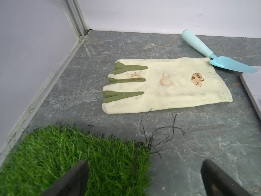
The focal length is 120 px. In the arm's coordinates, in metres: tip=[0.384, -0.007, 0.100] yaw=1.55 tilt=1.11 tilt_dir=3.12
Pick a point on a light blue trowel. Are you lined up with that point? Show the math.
Light blue trowel: at (226, 62)
Going straight down, the gripper lands at: (143, 176)
Error right in the image ~ 0.207 m
Error up in the image ~ 0.228 m
Image right, in the arm's axes = (cos(yaw), sin(yaw)) = (cos(1.55), sin(1.55)) = (0.021, 1.000)
Image up, in the arm's axes = (-sin(yaw), cos(yaw)) = (-1.000, 0.021)
Move = error right * image right + error up * image up = 0.207 * (0.021, 1.000) + 0.228 * (-1.000, 0.021) = (-0.224, 0.212) m
New position = tip + move = (0.384, -0.007) + (-0.224, 0.212) = (0.160, 0.205) m
Distance to move = sqrt((-0.224)**2 + 0.212**2) = 0.308 m
Lined up (within 0.02 m)? 0.308 >= 0.02, so no
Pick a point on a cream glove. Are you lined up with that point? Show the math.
Cream glove: at (163, 83)
Going straight down, the gripper lands at: (143, 176)
Error right in the image ~ 0.046 m
Error up in the image ~ 0.161 m
Image right, in the arm's axes = (cos(yaw), sin(yaw)) = (cos(1.55), sin(1.55)) = (0.021, 1.000)
Image up, in the arm's axes = (-sin(yaw), cos(yaw)) = (-1.000, 0.021)
Move = error right * image right + error up * image up = 0.046 * (0.021, 1.000) + 0.161 * (-1.000, 0.021) = (-0.160, 0.049) m
New position = tip + move = (0.384, -0.007) + (-0.160, 0.049) = (0.224, 0.042) m
Distance to move = sqrt((-0.160)**2 + 0.049**2) = 0.167 m
Lined up (within 0.02 m)? 0.167 >= 0.02, so no
